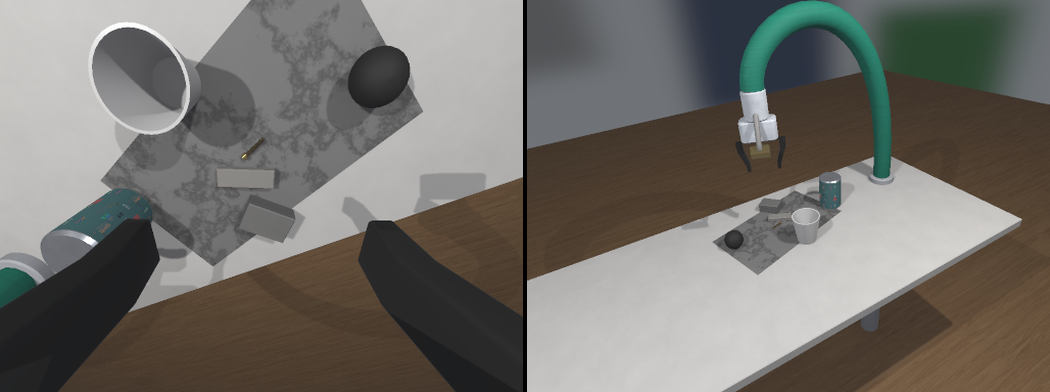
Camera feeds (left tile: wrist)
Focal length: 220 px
**What is the depth separation between the ball at (378, 77) and the bolt at (252, 149), the farther of the two in centimetres?**
Approx. 8.1 centimeters

**Give me the range from the camera to the block at (246, 176). Measure in centimetres.**
Approx. 29.8 centimeters

**Please report the distance between the lens and the spot at (490, 0). Measure in centimetres.**
Approx. 22.3 centimeters

**How far off is the cup at (142, 79) from whoever took this picture in centimetres?**
Approx. 24.1 centimeters

**Is the spot at (352, 248) more remote from the camera than the spot at (229, 115)? Answer yes or no.**
Yes

